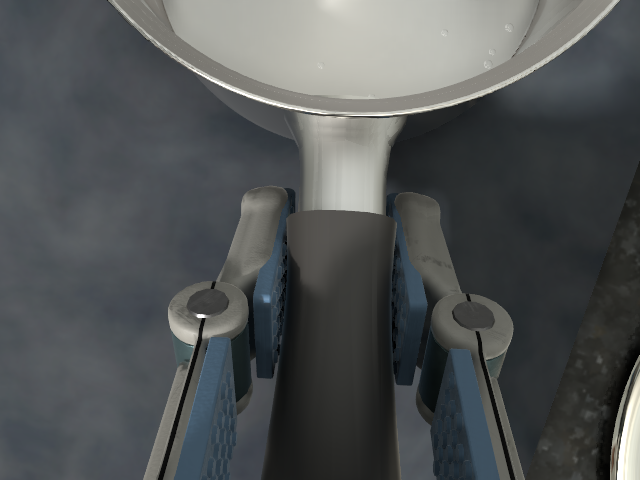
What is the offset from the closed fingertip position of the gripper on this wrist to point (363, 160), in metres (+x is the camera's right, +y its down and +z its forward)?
(0.005, -0.023, -0.014)

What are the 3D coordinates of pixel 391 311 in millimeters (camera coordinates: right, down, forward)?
(16, 16, 126)

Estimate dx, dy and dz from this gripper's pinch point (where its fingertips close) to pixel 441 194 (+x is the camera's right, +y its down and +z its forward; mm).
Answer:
(44, -24, 83)

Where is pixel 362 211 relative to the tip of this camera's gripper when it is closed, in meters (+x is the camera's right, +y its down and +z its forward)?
(0.005, -0.012, -0.017)

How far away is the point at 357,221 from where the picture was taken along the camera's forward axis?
0.116 metres

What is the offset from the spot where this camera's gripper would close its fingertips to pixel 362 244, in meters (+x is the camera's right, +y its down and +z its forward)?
(0.004, -0.004, -0.021)

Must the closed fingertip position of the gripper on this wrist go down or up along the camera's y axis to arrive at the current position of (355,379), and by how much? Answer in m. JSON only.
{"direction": "down", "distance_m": 0.022}

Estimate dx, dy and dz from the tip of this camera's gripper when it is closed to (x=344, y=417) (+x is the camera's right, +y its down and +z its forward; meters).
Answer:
(0.000, 0.029, -0.031)

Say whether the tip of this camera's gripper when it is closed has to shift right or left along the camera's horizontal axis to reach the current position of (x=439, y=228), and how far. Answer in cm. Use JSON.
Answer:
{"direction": "right", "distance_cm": 2.4}

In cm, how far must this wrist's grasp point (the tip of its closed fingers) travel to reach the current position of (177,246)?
10.3

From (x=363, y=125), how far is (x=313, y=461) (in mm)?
72

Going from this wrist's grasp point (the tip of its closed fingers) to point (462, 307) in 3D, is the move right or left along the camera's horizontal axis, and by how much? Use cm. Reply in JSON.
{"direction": "right", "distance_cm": 2.2}

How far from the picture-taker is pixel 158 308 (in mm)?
219

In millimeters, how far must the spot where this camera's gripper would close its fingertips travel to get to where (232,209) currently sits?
93

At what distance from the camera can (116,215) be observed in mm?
218

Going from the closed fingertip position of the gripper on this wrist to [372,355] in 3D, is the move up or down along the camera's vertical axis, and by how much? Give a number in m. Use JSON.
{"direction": "down", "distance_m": 0.018}

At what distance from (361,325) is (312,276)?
0.047 feet

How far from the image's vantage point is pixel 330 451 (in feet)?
0.340

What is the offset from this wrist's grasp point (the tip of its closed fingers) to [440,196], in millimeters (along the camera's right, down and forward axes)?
(44, -23, 83)

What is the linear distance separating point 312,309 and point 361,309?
1.0 cm
